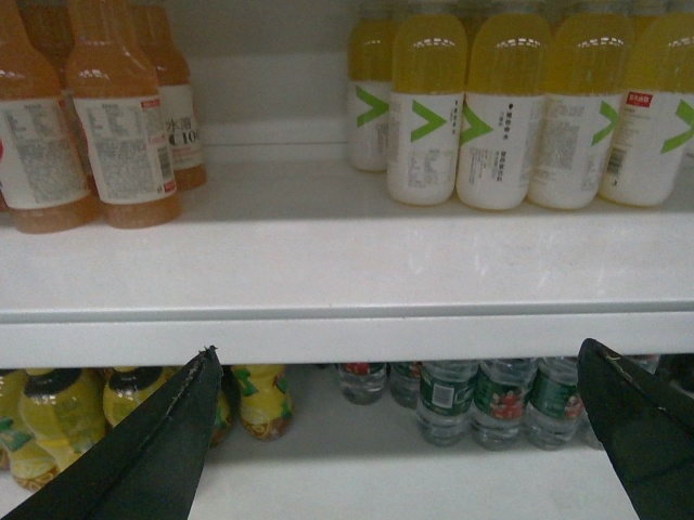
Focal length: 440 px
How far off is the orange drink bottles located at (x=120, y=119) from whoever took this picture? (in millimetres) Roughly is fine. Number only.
334
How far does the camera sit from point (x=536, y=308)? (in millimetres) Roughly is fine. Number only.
275
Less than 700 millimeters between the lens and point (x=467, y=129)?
yes
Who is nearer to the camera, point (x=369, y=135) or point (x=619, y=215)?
point (x=619, y=215)
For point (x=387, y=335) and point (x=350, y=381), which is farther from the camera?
point (x=350, y=381)
